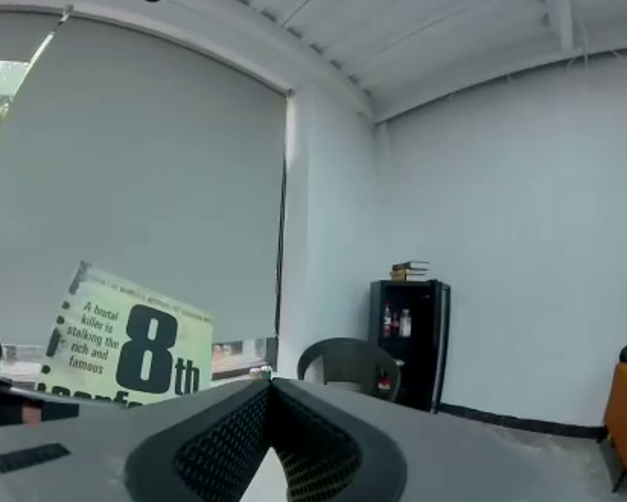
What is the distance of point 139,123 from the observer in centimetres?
97.2

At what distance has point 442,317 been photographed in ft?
5.016

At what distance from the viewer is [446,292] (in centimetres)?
169.0

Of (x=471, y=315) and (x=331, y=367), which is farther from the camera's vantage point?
(x=471, y=315)

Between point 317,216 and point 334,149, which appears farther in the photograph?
point 334,149

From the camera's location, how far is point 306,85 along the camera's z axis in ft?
5.708

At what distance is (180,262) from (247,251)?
440mm

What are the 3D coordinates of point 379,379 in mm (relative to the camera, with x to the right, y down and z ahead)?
(496, 898, 1496)

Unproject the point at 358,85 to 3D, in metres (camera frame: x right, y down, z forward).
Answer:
(0.512, -1.698, 2.145)

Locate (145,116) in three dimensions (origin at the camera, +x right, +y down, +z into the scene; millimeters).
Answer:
(-917, -799, 996)

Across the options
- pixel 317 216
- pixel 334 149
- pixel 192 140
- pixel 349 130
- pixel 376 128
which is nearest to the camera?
pixel 192 140

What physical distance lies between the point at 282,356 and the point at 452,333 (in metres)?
1.398

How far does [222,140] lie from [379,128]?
1825mm

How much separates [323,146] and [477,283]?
1612 mm

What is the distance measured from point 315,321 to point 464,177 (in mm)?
1760

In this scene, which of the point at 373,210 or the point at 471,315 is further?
the point at 373,210

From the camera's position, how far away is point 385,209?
7.641ft

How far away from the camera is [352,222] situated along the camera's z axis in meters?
1.892

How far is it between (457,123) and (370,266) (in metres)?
1.596

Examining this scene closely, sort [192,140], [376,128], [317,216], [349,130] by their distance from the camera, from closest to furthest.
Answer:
1. [192,140]
2. [317,216]
3. [349,130]
4. [376,128]

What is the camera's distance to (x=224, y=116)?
138.2cm

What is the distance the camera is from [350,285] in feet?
5.893

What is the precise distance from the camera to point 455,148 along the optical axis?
1.930 meters
